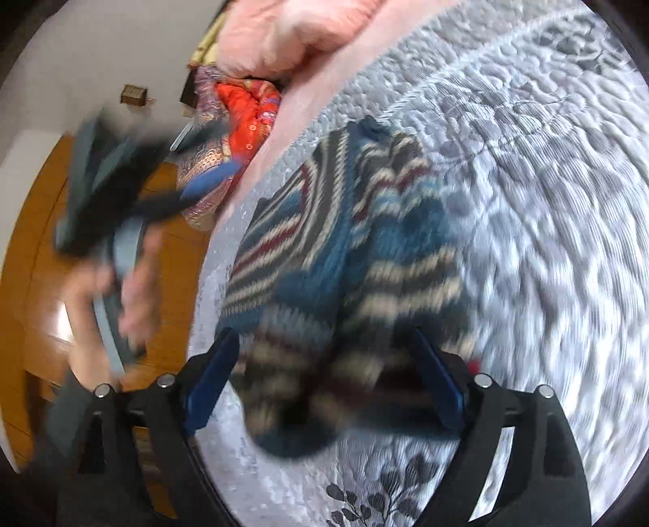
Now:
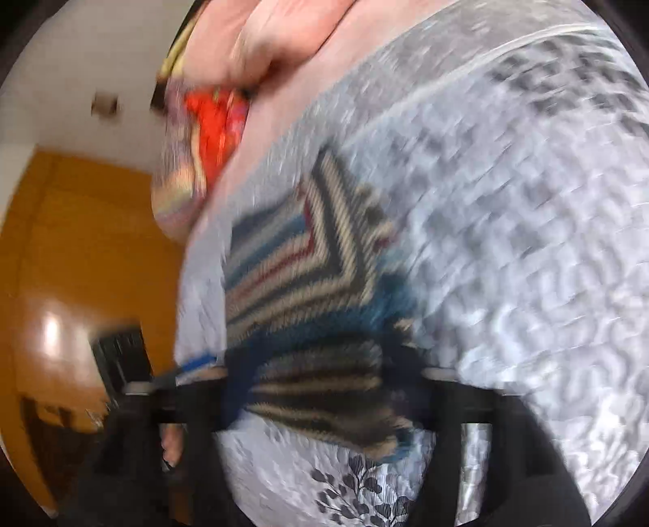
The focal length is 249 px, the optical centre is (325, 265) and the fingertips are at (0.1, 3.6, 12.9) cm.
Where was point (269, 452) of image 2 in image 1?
[276, 459]
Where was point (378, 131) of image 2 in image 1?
[424, 94]
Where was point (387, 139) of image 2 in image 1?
[435, 100]
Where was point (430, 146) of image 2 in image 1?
[484, 102]
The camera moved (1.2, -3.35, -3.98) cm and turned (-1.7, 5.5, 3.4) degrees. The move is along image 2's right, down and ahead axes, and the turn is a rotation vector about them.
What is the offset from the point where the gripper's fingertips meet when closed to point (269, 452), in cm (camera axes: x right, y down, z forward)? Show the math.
Match in image 1: (276, 459)
Lens distortion: too large to triangulate
Depth by eye ≈ 25.3 cm
Right of the camera ≈ -7.4 cm
Down from the camera ≈ 24.6 cm
From the fingertips = (right, down, depth) - fingertips = (-7.4, 24.6, 25.3) - (0.1, 3.6, 12.9) = (-7.5, 21.0, 12.4) cm
If I closed now, would that point be between the fingertips? no
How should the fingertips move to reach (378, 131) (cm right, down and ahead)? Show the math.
Match in image 1: (424, 94)
Lens distortion: too large to triangulate
Depth by eye ≈ 22.0 cm
Right of the camera ≈ 5.3 cm
Down from the camera ≈ -13.5 cm
From the fingertips = (right, down, depth) - fingertips = (5.3, -13.5, 22.0) - (0.1, 3.6, 12.9) = (5.2, -17.1, 9.1) cm
If I closed now, would that point be between the fingertips? no
